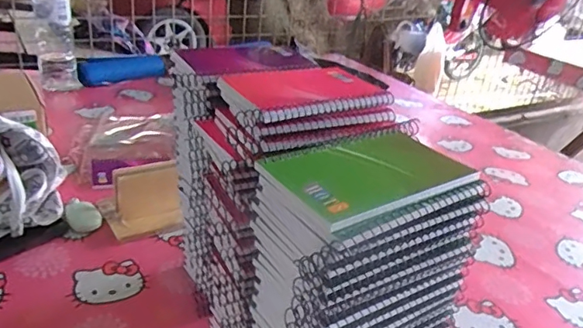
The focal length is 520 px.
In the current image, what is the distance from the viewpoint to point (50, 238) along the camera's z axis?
0.68m

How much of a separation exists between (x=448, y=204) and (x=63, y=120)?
0.94 m

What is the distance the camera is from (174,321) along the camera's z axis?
57.7cm

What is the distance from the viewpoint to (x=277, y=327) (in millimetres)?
394

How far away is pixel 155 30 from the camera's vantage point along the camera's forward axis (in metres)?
1.73

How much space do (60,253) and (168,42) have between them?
4.210 ft

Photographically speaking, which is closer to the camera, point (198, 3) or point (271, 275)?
point (271, 275)

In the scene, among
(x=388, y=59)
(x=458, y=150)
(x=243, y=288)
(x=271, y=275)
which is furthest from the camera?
(x=388, y=59)

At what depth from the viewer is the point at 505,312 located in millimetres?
655

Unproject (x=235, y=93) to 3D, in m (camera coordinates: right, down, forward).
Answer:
(-0.050, -0.062, 0.460)

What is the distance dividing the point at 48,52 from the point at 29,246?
669 mm

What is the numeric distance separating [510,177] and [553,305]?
0.39 meters

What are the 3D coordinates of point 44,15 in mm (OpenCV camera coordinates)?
(-533, -320, 1128)

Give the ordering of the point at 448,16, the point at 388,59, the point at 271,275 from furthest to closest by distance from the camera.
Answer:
1. the point at 448,16
2. the point at 388,59
3. the point at 271,275

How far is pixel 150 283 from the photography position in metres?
0.63

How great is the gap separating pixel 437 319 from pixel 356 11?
1509 millimetres

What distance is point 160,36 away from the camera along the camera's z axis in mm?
1784

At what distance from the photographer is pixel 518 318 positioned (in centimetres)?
64.7

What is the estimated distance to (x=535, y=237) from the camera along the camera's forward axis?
0.83m

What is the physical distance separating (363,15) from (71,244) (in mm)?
1369

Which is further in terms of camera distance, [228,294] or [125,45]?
[125,45]

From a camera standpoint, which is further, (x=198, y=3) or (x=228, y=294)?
(x=198, y=3)

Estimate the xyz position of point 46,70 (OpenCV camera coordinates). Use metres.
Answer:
(-0.557, -0.212, 1.185)
